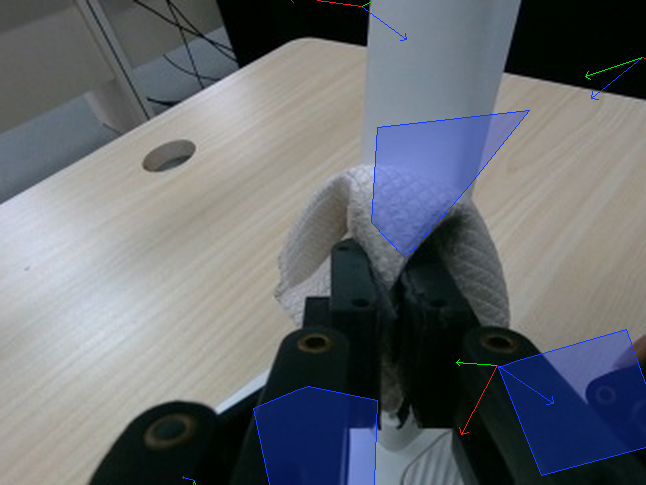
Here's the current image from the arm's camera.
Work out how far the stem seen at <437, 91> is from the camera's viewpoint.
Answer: It's about 9.9 centimetres away.
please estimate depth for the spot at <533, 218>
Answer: Roughly 26.2 centimetres.
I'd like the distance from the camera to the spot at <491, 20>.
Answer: Somewhere near 8.9 centimetres.
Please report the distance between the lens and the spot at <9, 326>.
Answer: Its depth is about 28.8 centimetres.
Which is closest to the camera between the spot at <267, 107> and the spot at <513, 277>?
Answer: The spot at <513, 277>.
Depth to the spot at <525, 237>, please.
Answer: Roughly 25.3 centimetres from the viewpoint.
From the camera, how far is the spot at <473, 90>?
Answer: 9.7 centimetres from the camera.
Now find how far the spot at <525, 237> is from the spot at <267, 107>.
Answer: I'd say 28.4 centimetres.
